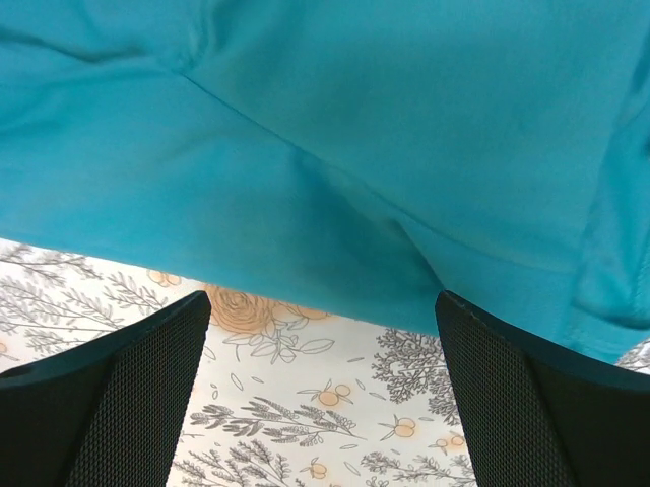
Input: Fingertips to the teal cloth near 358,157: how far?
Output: The teal cloth near 358,157 sits 6.5 cm from the gripper's fingertips.
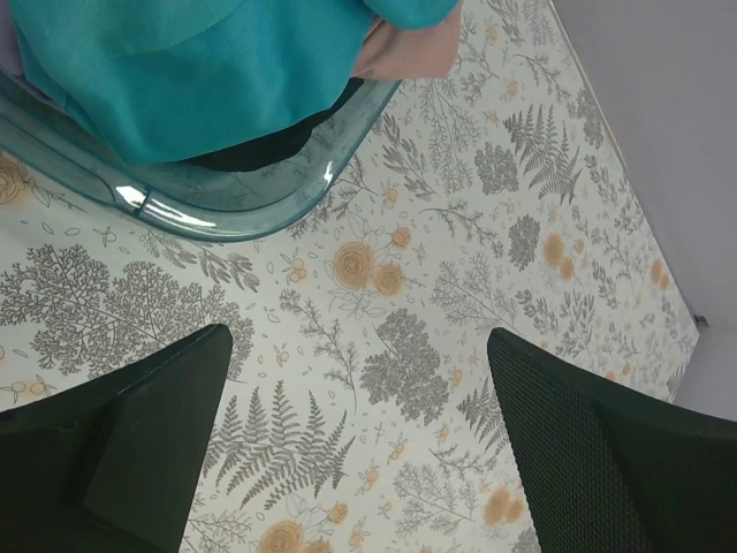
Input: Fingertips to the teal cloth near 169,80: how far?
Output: The teal cloth near 169,80 sits 12.8 cm from the gripper's fingertips.
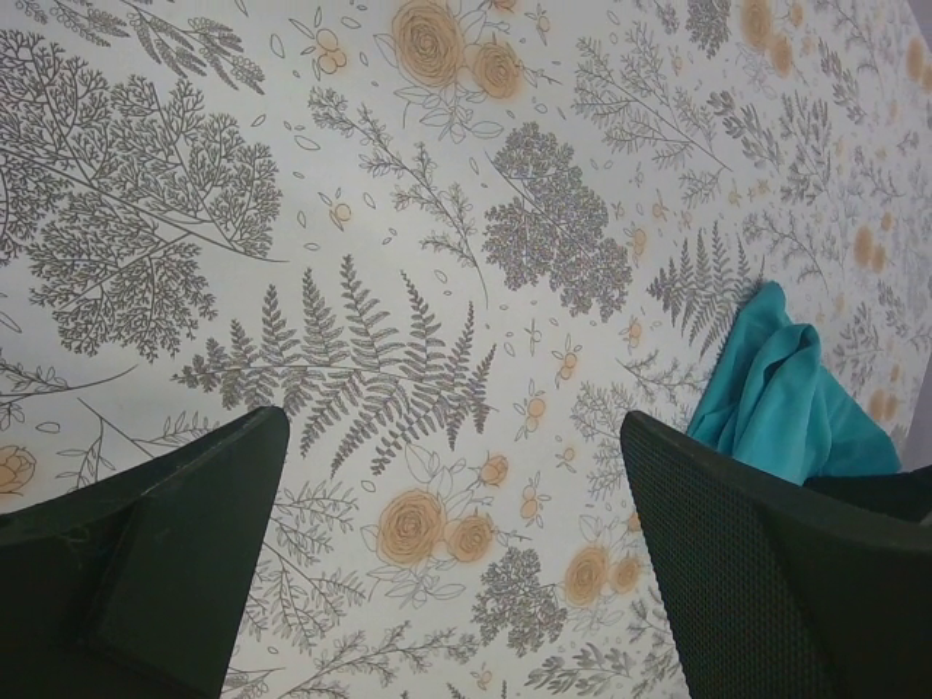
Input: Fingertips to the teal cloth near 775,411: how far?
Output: The teal cloth near 775,411 sits 38.6 cm from the gripper's fingertips.
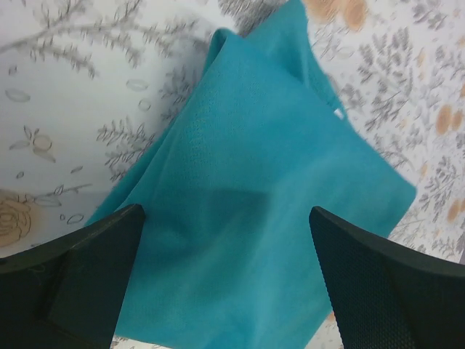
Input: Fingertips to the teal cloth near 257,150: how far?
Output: The teal cloth near 257,150 sits 3.9 cm from the gripper's fingertips.
